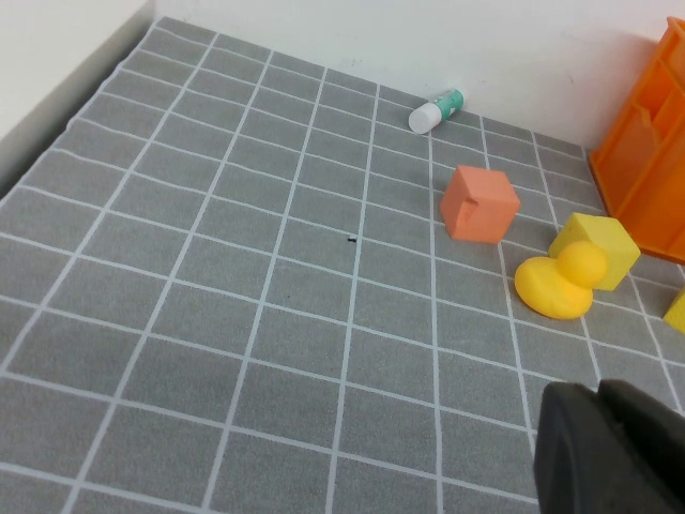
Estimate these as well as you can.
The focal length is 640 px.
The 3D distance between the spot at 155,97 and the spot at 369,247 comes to 8.2 inches.
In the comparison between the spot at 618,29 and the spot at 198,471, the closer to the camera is the spot at 198,471.
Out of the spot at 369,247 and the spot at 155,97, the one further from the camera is the spot at 155,97.
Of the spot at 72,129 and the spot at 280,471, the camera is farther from the spot at 72,129.
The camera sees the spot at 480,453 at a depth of 12.5 inches.
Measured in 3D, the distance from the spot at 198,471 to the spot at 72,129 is 10.5 inches.
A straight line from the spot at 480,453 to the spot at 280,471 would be 3.9 inches long.
